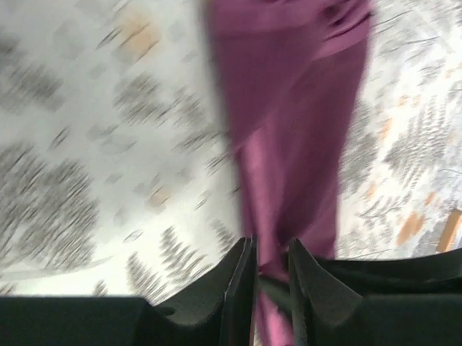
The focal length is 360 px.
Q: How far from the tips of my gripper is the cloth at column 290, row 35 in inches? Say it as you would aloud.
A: three inches
